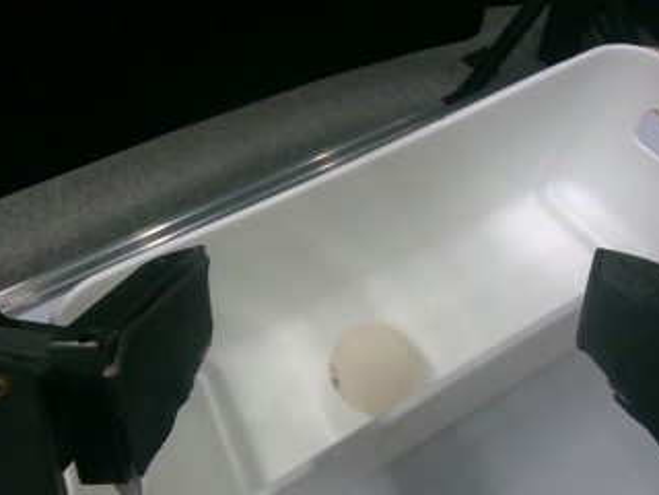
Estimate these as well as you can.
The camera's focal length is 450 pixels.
What's farther from the viewpoint: the long white plastic bin at pixel (491, 225) or the small white ball at pixel (373, 366)? Answer in a sentence. That's the long white plastic bin.
the depth at pixel (359, 104)? A rough figure will do. Tell me briefly. Roughly 1269 millimeters from the viewpoint.
Which is the more distant of pixel (122, 308) and pixel (229, 104)? Answer in a sentence. Pixel (229, 104) is farther.
Depth ordering question: pixel (384, 281) in front of pixel (612, 345) relative to the camera? No
Please report the distance between the lens and pixel (338, 188). A rough figure will do. Answer in a sentence. Pixel (338, 188) sits about 191 millimeters away.
Compute the depth of pixel (371, 304) in camera coordinates. A rough figure will do. Answer in a sentence. It's 249 millimeters away.
